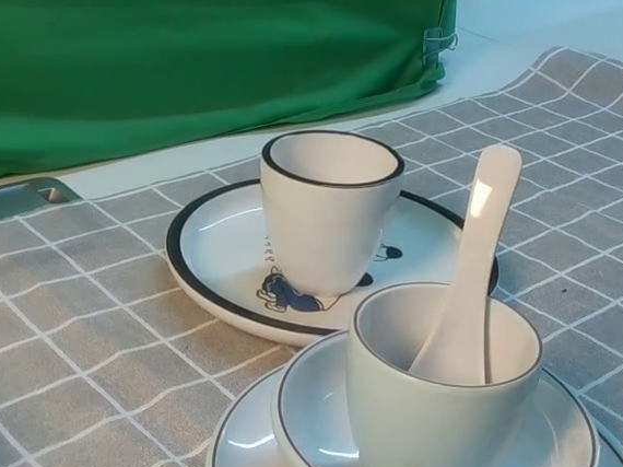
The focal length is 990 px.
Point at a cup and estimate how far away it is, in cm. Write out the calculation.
Pixel: (331, 172)
Opposite edges: (315, 295), (336, 131)
Span in the image = sqrt((336 - 315)^2 + (295 - 131)^2) = 165 px
True span: about 9.2 cm
Distance from the camera = focal length * true span / span in the image = 990 * 9.2 / 165 = 55.2 cm
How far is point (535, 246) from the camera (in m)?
0.64
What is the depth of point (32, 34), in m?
0.63
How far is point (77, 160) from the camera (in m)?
0.68
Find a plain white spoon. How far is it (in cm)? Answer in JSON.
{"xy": [453, 358], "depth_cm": 38.8}
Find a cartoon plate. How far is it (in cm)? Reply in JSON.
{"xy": [224, 272], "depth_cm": 55.6}
